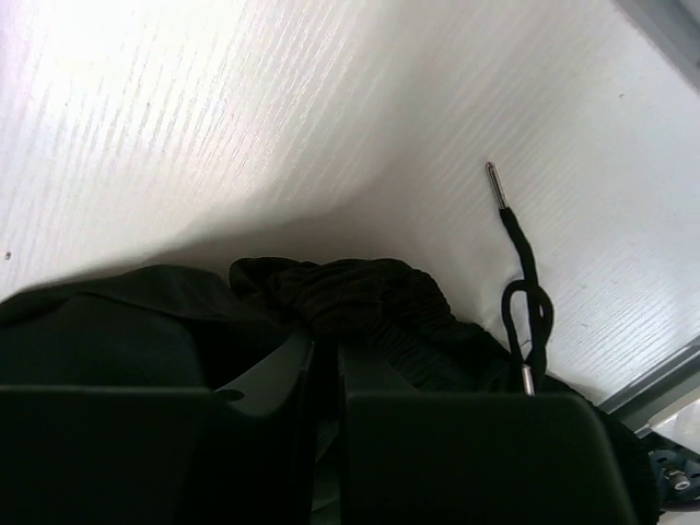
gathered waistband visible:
true
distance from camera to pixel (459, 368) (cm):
19.0
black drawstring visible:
true
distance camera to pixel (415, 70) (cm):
13.8
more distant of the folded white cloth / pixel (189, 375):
no folded white cloth in this image
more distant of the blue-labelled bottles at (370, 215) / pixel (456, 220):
not visible
